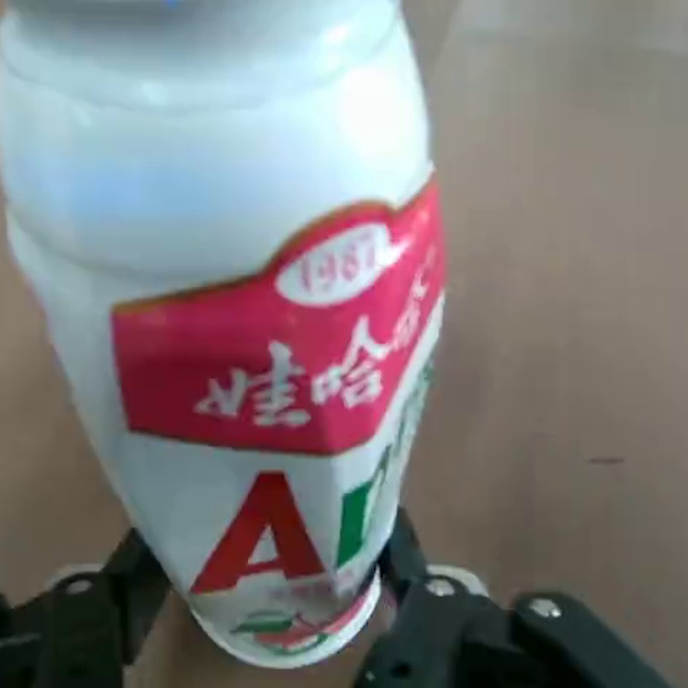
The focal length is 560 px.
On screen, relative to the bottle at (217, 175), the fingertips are lower.
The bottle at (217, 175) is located 12.4 cm from the end effector's fingertips.
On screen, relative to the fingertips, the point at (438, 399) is higher.
